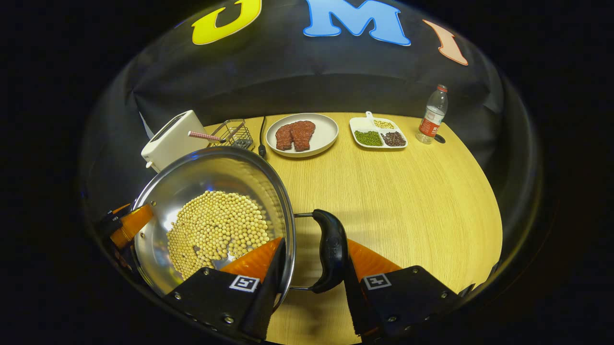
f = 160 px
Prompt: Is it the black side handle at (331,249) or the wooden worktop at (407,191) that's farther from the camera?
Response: wooden worktop

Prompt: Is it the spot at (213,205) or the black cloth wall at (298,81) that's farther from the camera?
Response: black cloth wall at (298,81)

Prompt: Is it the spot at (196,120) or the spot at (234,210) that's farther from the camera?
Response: spot at (196,120)

